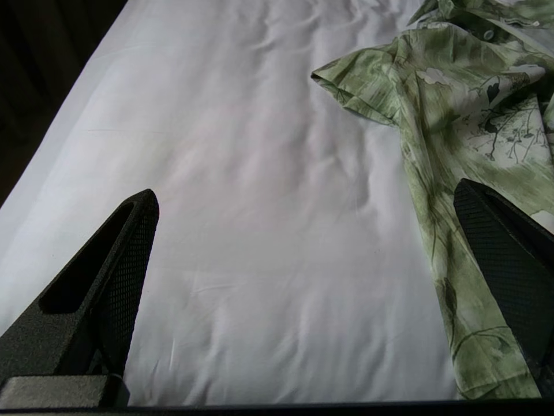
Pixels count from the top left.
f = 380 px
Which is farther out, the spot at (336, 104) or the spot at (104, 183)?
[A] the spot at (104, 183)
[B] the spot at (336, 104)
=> B
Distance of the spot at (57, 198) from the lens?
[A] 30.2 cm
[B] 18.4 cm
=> A
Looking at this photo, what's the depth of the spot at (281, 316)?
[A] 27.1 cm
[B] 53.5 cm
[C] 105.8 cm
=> A
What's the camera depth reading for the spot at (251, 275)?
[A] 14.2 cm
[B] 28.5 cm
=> B
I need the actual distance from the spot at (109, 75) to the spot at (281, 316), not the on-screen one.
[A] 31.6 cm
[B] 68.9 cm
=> A
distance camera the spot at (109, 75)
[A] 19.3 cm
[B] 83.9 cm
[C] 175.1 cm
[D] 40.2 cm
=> D
